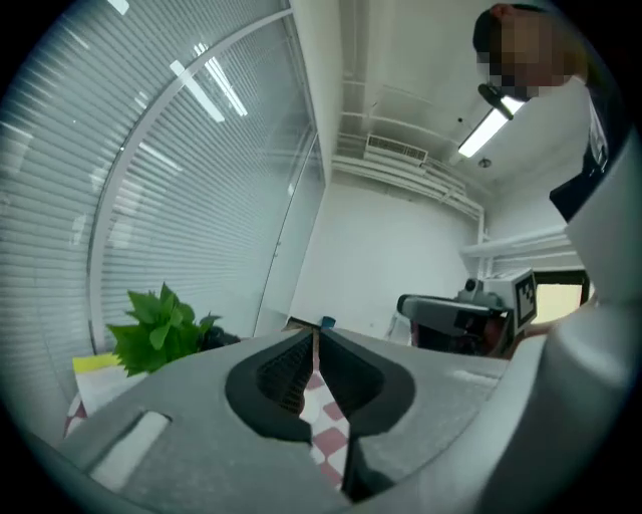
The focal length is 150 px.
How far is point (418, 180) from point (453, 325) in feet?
9.070

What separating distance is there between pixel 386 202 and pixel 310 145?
1820mm

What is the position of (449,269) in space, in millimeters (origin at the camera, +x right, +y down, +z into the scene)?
(2450, 244, 2309)

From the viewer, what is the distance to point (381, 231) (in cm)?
252.1

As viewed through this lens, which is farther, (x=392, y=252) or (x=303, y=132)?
(x=392, y=252)

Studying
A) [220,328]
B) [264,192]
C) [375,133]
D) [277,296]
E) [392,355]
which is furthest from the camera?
[375,133]

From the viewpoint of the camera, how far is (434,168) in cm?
206.8

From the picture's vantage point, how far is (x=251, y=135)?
23.32 inches

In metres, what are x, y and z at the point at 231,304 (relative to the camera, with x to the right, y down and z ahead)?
(-0.539, 0.297, 0.835)

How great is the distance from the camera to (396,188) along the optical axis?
8.438 feet

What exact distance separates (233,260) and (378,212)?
2.502 m

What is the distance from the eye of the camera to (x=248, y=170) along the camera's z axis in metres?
0.681

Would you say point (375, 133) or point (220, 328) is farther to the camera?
point (375, 133)

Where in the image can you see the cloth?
(329, 408)

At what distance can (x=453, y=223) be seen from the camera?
2.378 meters

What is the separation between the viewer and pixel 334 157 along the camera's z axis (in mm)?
2211

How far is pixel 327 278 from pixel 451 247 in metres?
2.462

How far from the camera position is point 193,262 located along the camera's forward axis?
51.4 cm
